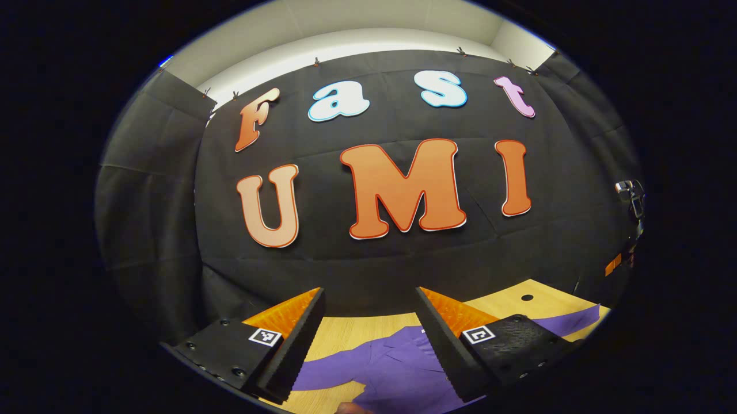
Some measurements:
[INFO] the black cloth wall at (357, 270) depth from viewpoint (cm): 61.5
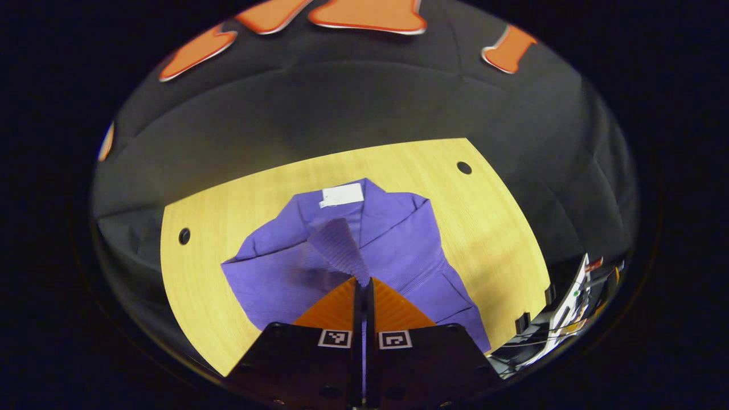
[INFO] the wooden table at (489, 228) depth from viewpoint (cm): 42.9
